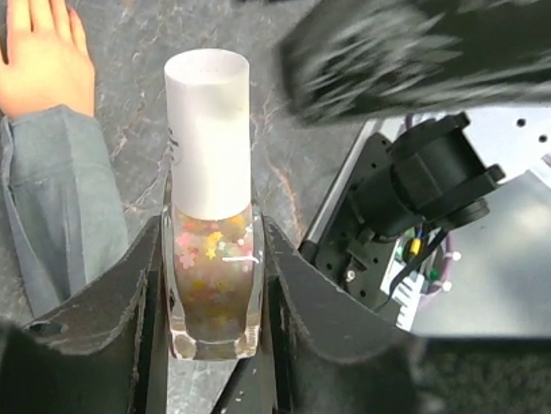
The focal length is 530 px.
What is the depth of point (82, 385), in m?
0.054
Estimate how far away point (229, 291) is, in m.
0.103
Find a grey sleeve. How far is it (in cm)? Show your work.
Position in the image: (63, 208)
Opposite edges: (10, 220), (118, 196)
Size in the image = sqrt((118 - 10)^2 + (220 - 196)^2) = 111 px
Actual size: about 7.3 cm
Depth = focal length * actual size / size in the image = 530 * 7.3 / 111 = 34.9 cm
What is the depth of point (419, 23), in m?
0.062
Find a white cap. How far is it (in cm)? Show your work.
Position in the image: (205, 80)
Opposite edges: (206, 49), (210, 219)
Size in the image = sqrt((210 - 206)^2 + (219 - 49)^2) = 170 px
Actual size: about 3.2 cm
Depth = focal length * actual size / size in the image = 530 * 3.2 / 170 = 10.0 cm
